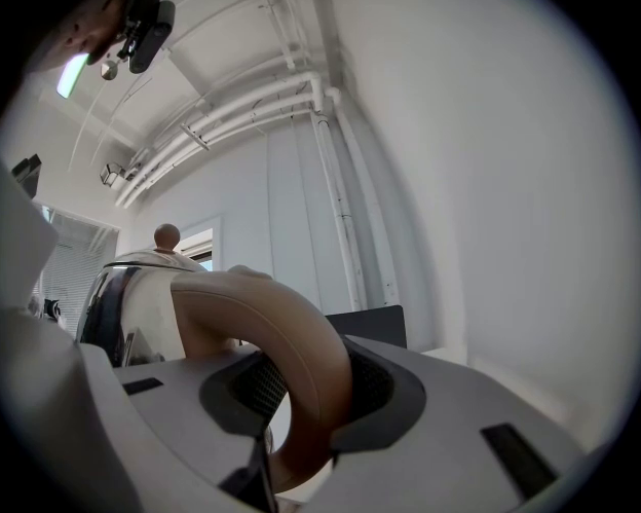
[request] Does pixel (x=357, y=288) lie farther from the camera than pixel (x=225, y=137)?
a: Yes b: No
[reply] b
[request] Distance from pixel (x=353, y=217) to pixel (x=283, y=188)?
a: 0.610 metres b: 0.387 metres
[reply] a
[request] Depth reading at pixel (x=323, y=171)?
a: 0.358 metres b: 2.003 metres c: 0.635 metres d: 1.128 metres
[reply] d
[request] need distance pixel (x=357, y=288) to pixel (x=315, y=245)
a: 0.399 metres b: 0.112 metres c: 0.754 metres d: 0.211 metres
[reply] a
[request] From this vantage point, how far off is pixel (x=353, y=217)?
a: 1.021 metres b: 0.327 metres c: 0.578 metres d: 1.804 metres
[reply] a
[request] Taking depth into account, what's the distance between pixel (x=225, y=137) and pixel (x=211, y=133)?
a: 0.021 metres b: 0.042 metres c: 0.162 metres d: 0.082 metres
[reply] c
